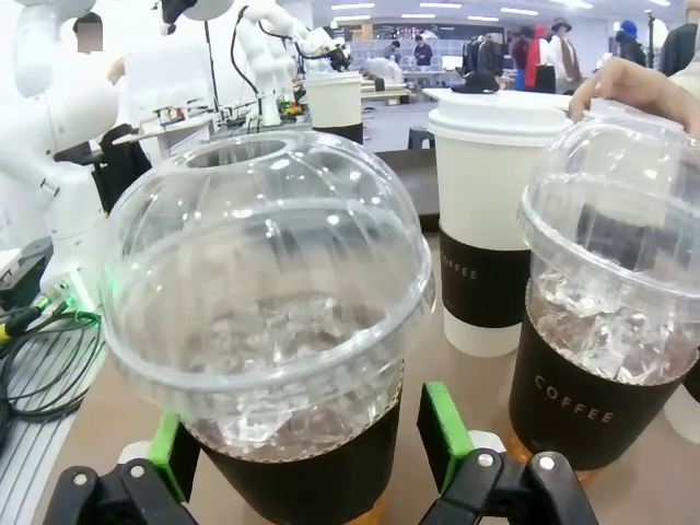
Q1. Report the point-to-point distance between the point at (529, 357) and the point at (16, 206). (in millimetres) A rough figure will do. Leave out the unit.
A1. 3356

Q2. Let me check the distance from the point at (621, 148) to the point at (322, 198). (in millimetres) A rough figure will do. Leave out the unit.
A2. 85

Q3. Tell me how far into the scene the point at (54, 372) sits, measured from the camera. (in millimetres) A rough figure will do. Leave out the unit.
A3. 479

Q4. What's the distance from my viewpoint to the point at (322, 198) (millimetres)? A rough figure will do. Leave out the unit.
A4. 82

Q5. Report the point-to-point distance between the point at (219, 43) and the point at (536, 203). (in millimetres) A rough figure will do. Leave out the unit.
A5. 2550

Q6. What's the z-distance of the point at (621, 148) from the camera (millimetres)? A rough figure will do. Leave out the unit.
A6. 89

